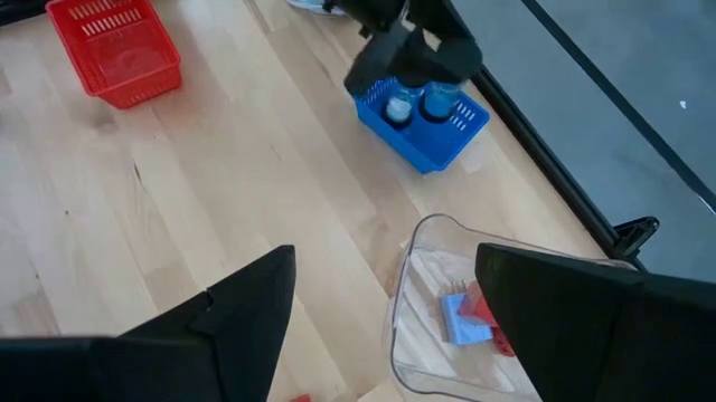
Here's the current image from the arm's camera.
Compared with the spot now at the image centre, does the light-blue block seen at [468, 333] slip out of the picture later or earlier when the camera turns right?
Later.
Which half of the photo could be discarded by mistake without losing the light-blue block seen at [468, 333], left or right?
Left.
